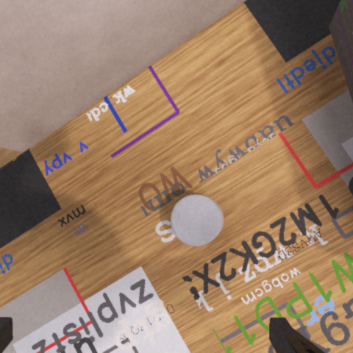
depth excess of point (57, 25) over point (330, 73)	41 centimeters
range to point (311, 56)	21 centimeters
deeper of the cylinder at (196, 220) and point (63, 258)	Point (63, 258)
